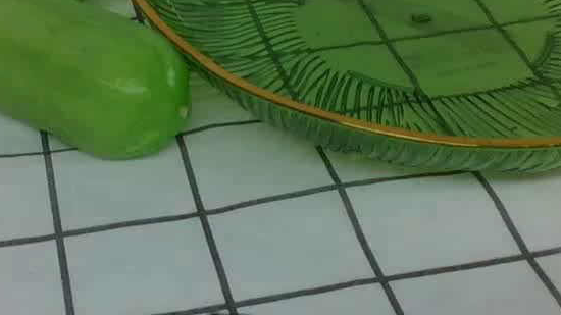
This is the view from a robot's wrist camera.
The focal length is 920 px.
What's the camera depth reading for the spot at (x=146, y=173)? around 0.324 m
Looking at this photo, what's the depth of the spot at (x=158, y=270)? around 0.293 m
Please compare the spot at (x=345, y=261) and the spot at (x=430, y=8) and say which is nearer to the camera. the spot at (x=345, y=261)
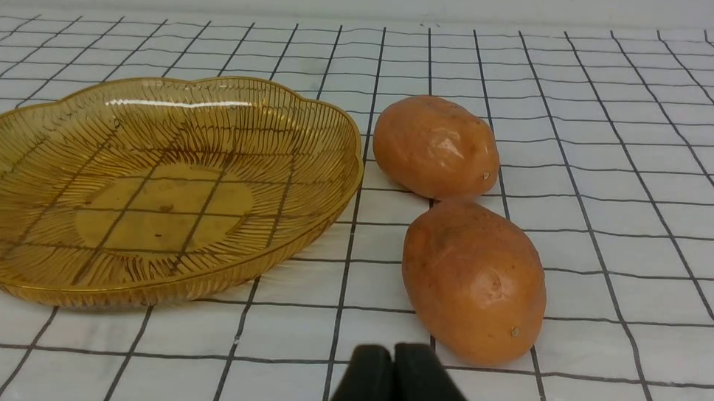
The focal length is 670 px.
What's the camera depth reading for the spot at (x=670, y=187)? around 0.449 m
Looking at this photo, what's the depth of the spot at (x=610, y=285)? around 0.361 m
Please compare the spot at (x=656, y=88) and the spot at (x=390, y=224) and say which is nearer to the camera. the spot at (x=390, y=224)
